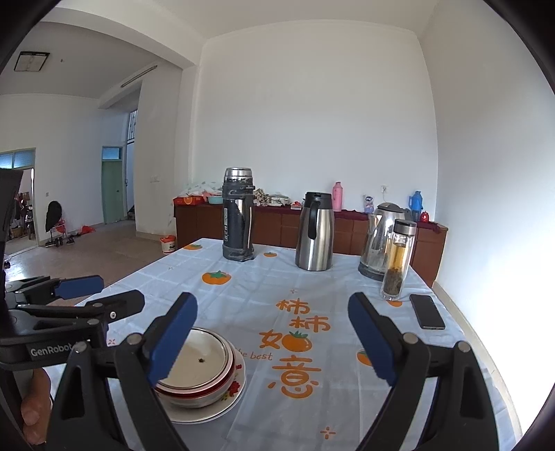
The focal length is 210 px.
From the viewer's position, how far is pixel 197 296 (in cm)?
51.0

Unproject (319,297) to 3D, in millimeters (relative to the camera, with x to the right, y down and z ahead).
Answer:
(127, 156, 530)

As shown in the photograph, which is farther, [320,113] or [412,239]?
[320,113]

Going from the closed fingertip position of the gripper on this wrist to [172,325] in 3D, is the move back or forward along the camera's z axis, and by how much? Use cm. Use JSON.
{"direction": "back", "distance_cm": 4.3}

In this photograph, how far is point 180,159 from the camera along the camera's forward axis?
301.8cm

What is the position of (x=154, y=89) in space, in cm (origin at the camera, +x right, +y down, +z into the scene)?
(-225.7, -286.1, 290.5)

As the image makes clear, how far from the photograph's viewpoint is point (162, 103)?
114.66 inches

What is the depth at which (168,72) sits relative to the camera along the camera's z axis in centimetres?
273.3

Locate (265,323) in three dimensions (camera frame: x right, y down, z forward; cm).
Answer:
(-1.1, 17.9, 42.1)

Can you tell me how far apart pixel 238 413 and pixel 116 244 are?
417.3 cm

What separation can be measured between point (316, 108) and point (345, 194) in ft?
3.93

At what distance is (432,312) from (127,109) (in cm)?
700.9

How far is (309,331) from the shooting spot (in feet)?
1.29

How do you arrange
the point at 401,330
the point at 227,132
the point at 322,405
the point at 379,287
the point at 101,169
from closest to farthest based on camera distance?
the point at 322,405
the point at 401,330
the point at 379,287
the point at 227,132
the point at 101,169

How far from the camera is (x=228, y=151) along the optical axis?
2.84 metres

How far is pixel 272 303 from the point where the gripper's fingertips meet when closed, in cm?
38.7

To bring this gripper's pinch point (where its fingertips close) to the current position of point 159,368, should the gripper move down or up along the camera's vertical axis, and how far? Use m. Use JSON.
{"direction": "down", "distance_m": 0.018}

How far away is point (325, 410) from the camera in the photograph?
0.22m

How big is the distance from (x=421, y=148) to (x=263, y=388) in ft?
9.79

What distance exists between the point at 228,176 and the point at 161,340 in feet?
2.27

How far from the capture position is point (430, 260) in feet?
6.56

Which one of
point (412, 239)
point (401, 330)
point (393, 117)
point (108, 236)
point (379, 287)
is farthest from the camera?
point (108, 236)

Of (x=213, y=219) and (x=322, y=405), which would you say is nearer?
(x=322, y=405)

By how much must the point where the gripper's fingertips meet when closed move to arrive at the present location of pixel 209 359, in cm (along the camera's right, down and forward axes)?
(-8.8, 13.3, 12.5)

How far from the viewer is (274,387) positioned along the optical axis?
0.856 feet

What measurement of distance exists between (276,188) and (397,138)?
1755mm

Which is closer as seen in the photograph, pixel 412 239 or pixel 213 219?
pixel 412 239
